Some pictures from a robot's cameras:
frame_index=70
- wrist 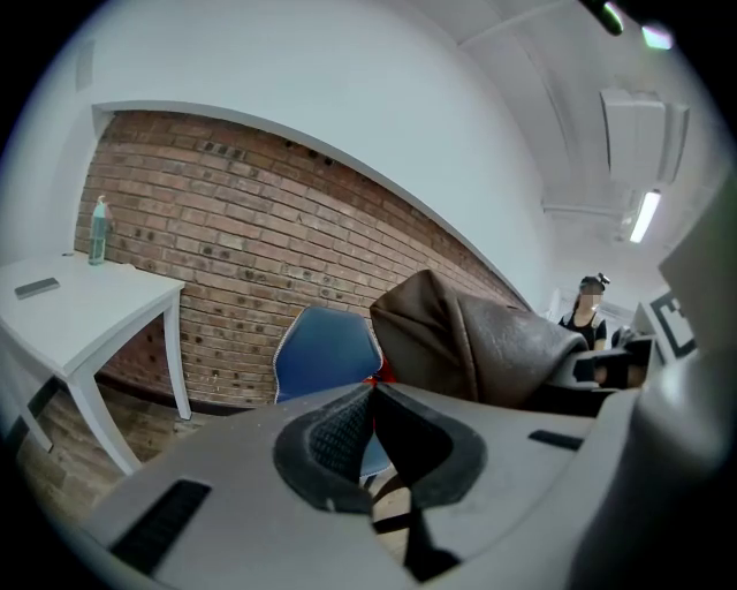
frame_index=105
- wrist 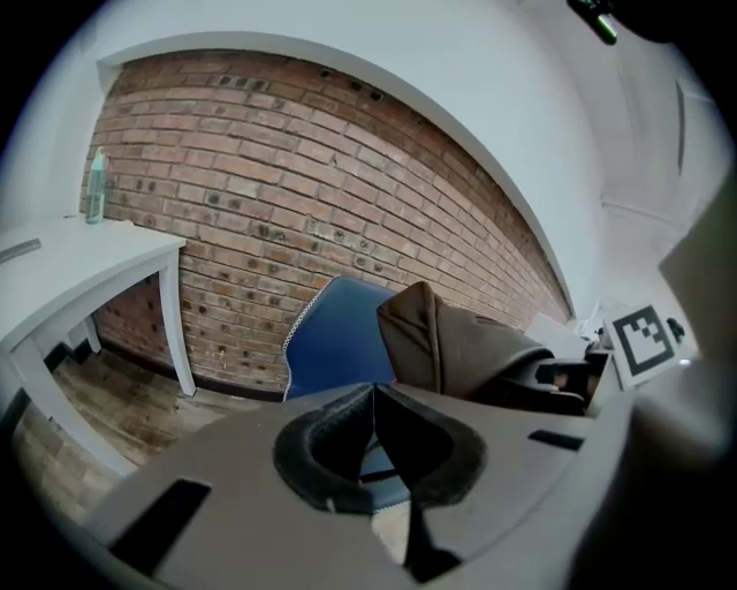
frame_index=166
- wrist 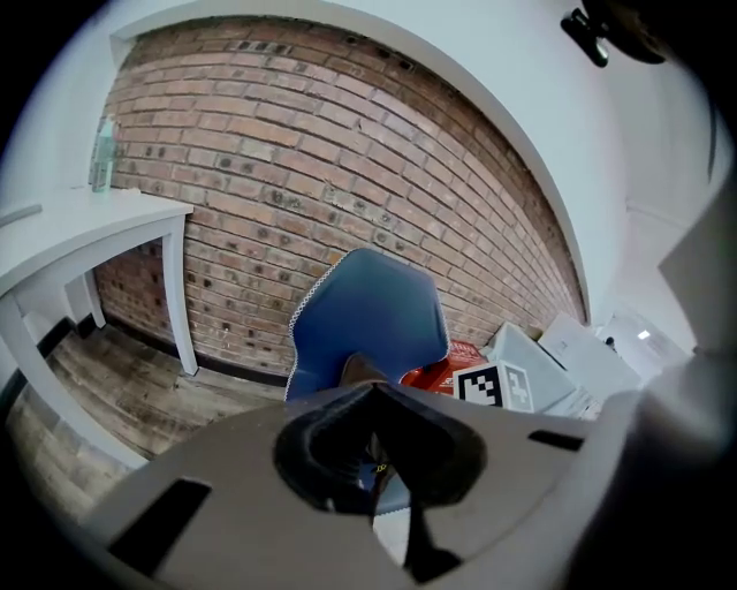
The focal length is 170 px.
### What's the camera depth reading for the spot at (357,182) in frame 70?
roughly 744 millimeters

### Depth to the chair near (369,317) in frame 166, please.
roughly 443 millimeters

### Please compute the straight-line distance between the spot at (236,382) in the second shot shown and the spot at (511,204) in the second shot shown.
roughly 1712 millimeters

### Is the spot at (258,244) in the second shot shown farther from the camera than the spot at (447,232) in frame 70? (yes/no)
no

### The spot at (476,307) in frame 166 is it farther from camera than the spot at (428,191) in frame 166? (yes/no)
yes

